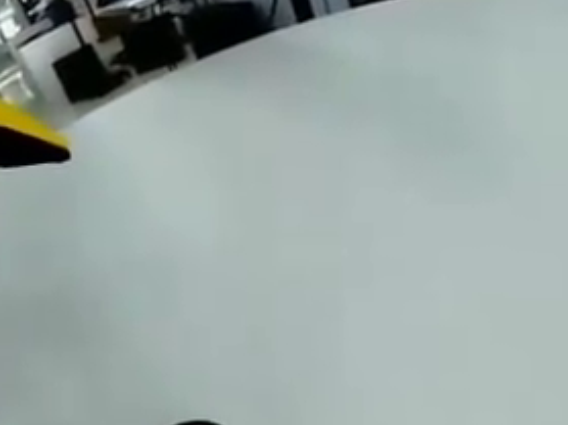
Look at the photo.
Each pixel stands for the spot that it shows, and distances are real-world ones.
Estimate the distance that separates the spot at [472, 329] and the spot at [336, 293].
5.8 centimeters.
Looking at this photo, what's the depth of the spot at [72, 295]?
20.5 centimeters.
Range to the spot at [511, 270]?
16.6 centimeters.
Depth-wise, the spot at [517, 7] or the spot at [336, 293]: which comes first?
The spot at [336, 293].
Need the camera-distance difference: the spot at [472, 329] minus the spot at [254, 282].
-4.1 centimeters.
